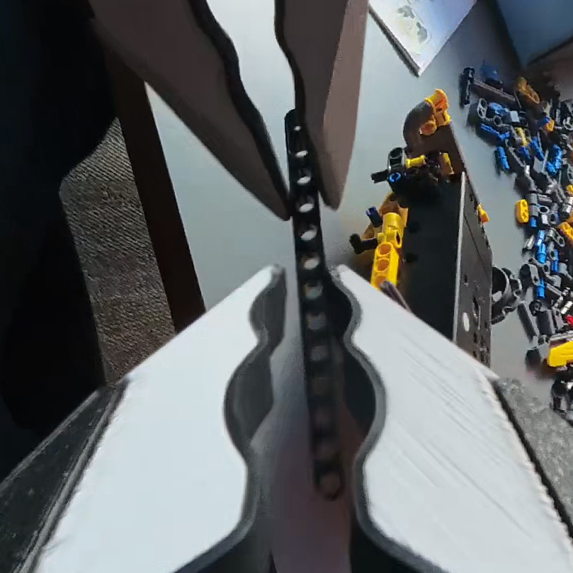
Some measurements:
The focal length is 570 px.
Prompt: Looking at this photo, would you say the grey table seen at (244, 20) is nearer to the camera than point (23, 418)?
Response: Yes

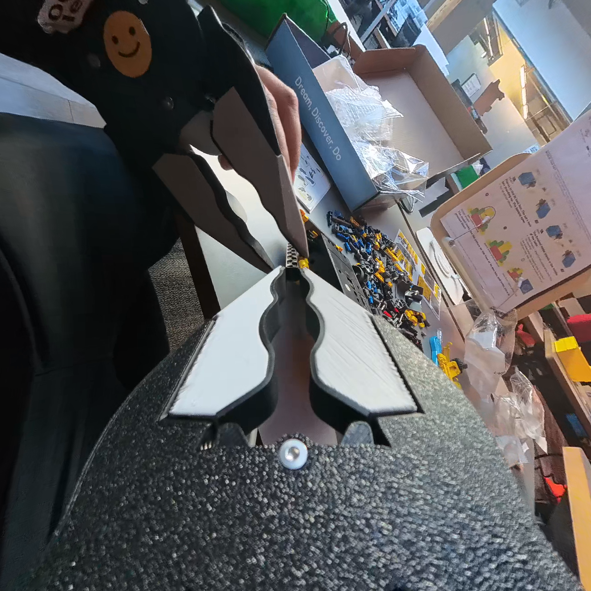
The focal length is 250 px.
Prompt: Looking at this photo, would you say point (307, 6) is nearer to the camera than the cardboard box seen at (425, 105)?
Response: Yes

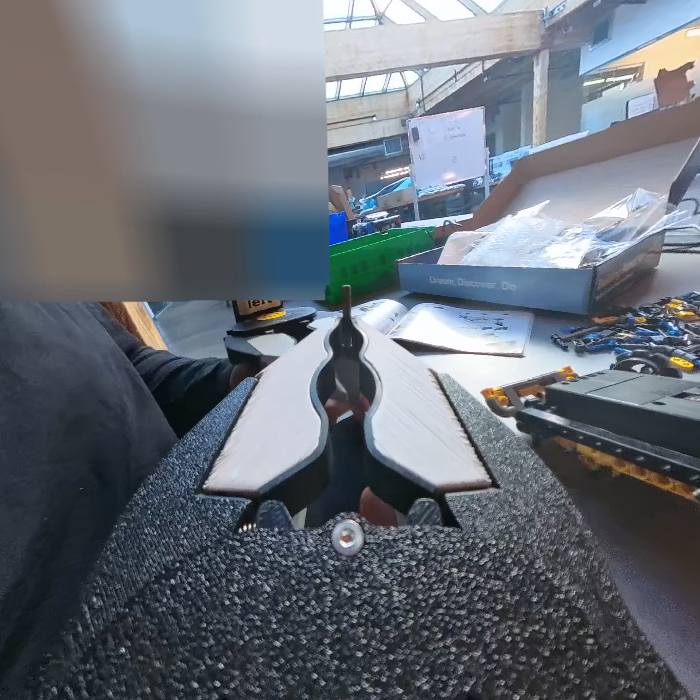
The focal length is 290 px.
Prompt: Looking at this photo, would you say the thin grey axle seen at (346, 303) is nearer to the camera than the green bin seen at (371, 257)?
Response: Yes

